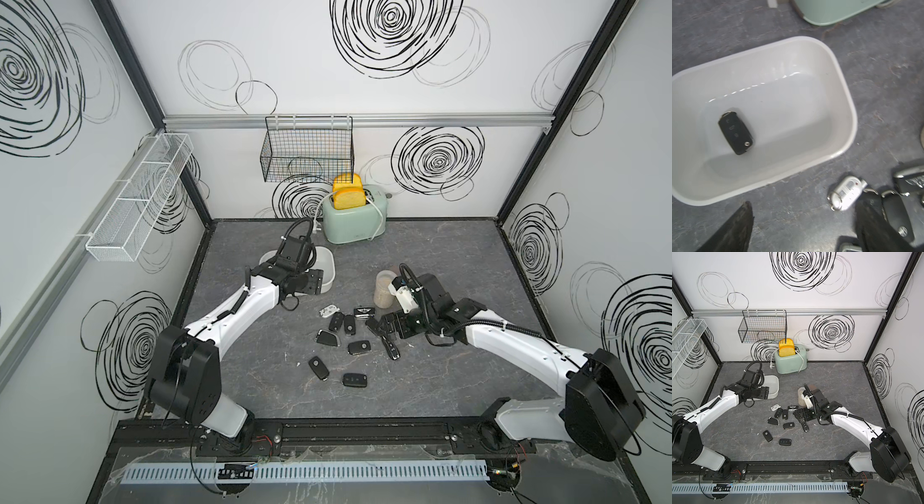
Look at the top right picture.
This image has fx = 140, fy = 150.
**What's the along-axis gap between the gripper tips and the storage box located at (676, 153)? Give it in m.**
0.092

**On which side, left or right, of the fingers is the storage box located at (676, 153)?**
left

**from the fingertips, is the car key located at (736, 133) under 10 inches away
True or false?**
True

